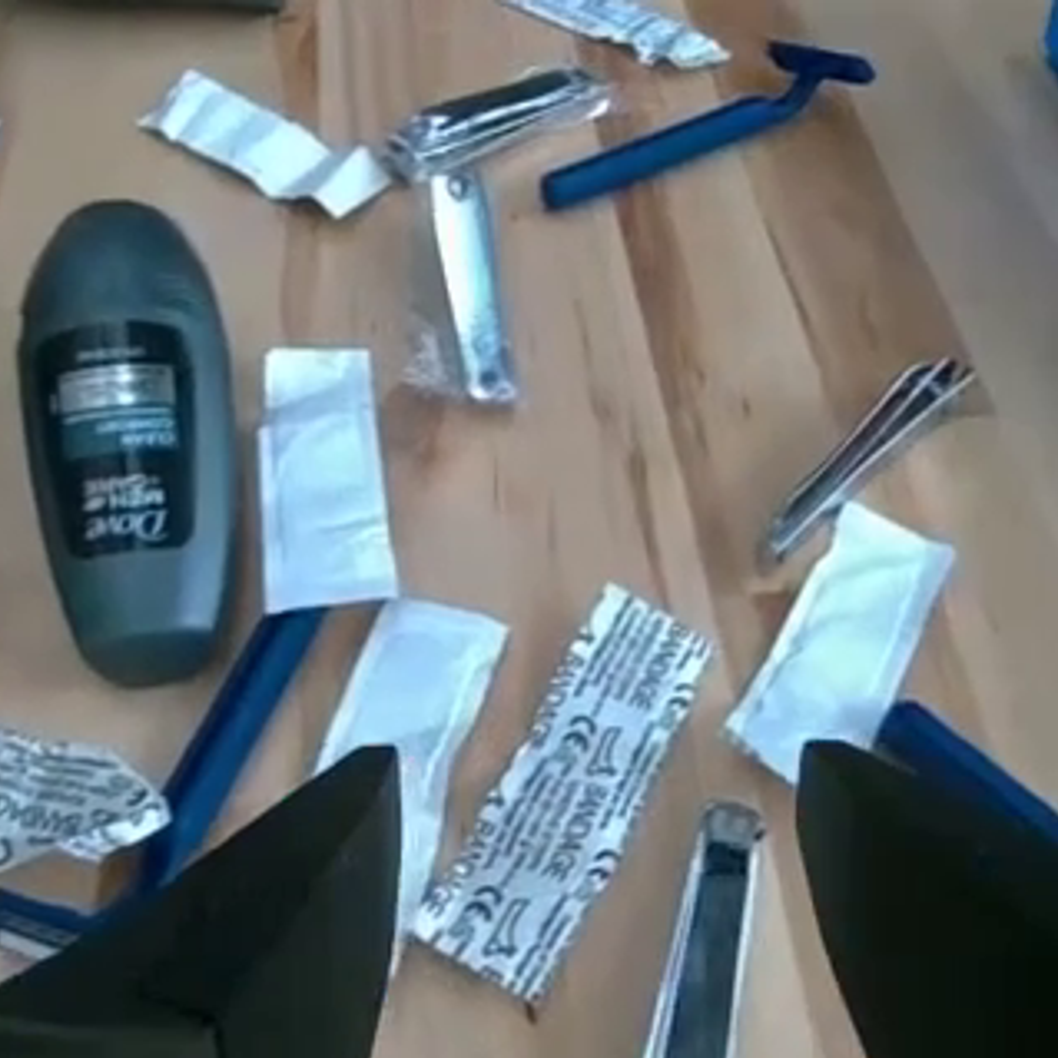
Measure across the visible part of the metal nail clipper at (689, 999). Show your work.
Physical size ≈ 1.4 cm
Edges: (657, 995), (736, 1005)
Size in pixels = √((736 - 657)² + (1005 - 995)²) = 80 px
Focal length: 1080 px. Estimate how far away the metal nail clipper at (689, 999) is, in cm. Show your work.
Distance = focal length · physical size / size in pixels = 1080 · 1.4 / 80 = 18.9 cm
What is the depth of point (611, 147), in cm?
34.0
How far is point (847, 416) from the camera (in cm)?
28.0
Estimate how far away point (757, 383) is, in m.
0.286
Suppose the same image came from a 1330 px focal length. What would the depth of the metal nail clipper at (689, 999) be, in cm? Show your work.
Distance = focal length · physical size / size in pixels = 1330 · 1.4 / 80 = 23.3 cm
